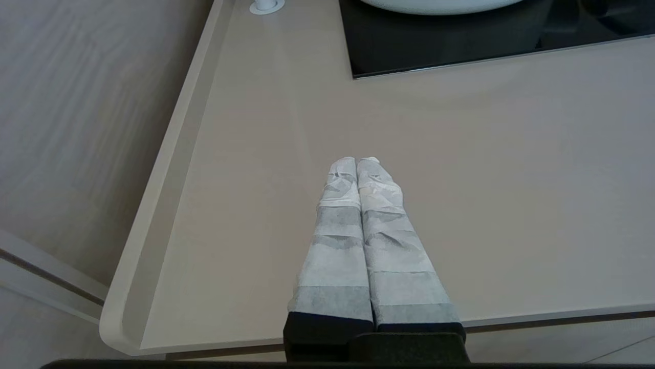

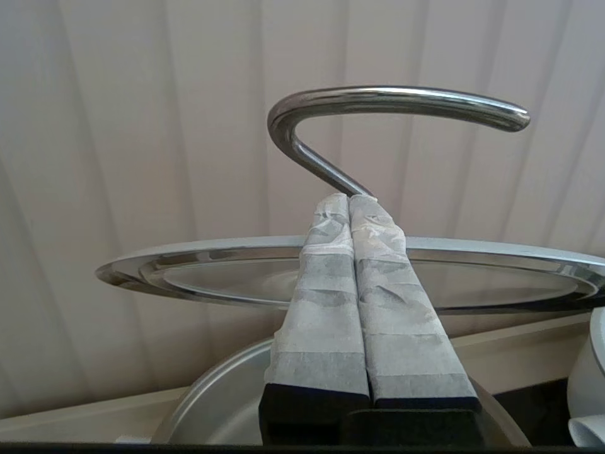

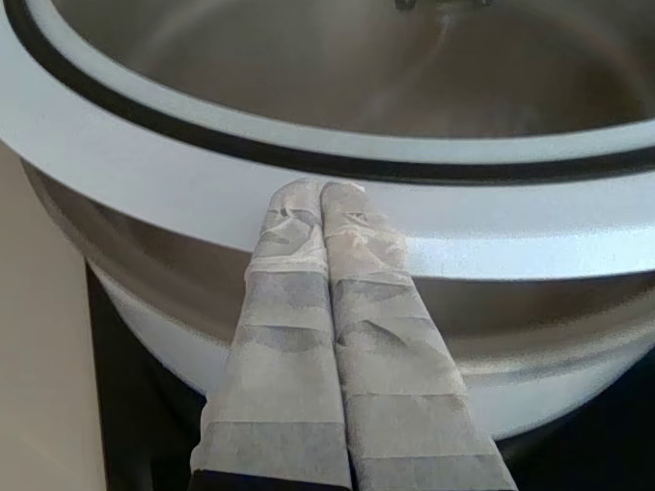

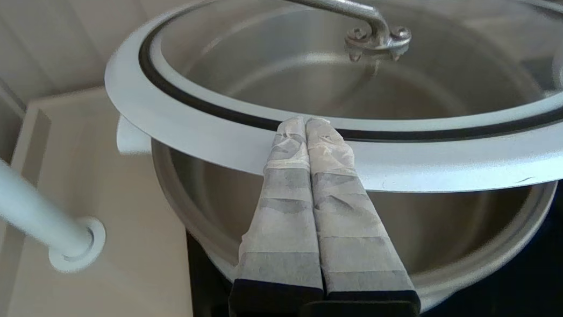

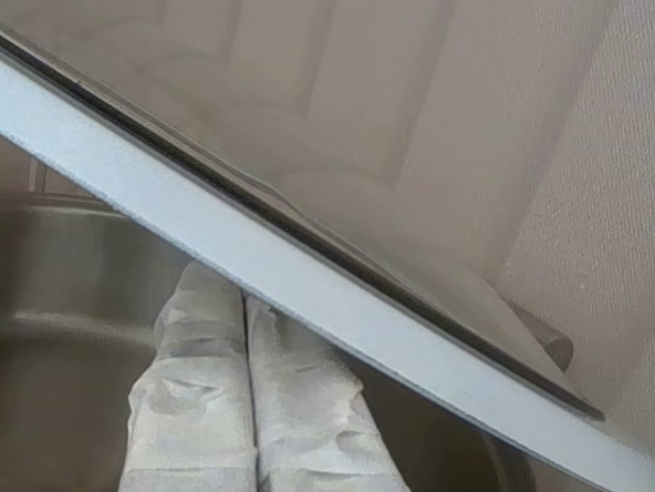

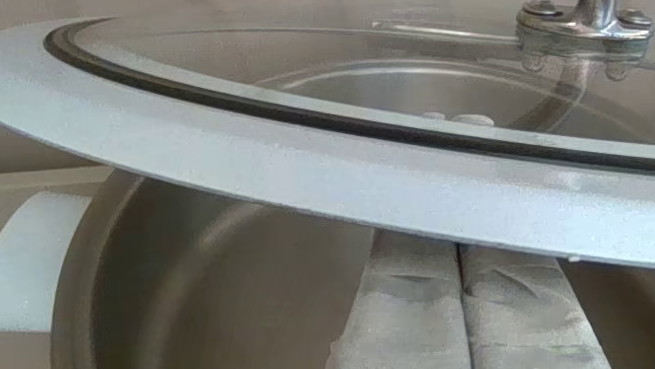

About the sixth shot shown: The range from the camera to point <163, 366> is 32 centimetres.
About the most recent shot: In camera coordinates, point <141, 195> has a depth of 30 centimetres.
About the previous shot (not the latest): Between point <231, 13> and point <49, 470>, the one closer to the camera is point <49, 470>.
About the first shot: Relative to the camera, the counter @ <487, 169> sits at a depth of 30 centimetres.
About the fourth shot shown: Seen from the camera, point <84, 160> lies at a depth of 42 centimetres.
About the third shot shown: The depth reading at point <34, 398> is 29 centimetres.
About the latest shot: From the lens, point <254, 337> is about 35 centimetres away.
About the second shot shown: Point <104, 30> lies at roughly 32 centimetres from the camera.
